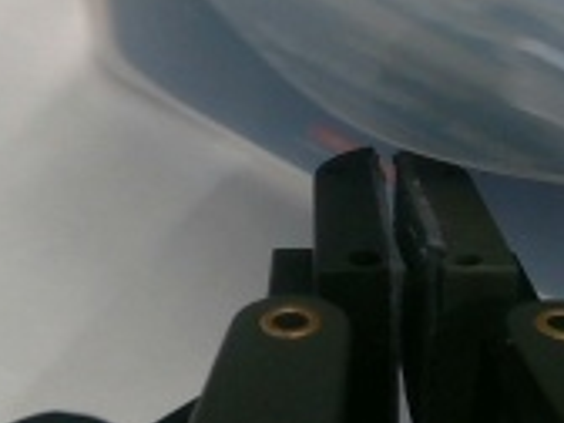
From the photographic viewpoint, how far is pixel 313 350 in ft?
0.235

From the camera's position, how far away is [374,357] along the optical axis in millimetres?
82

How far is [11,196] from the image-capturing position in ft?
0.401

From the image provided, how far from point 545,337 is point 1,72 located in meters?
0.105

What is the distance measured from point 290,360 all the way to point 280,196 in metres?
0.053

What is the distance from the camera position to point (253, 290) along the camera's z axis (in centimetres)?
12.0

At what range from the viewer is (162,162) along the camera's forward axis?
12.9cm

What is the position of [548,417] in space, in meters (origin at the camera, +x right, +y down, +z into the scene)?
(0.023, 0.018, 0.061)

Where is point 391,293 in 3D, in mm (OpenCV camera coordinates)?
(13, 9, 82)

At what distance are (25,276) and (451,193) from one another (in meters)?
0.067

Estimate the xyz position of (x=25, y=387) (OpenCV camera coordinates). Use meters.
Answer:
(-0.037, 0.026, 0.108)

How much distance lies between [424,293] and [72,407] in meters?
0.057

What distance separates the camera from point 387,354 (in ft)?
0.269

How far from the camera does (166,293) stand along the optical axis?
0.118m

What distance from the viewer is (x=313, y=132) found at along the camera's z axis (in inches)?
4.91

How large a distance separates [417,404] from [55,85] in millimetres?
87

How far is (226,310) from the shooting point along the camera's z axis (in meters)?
0.118
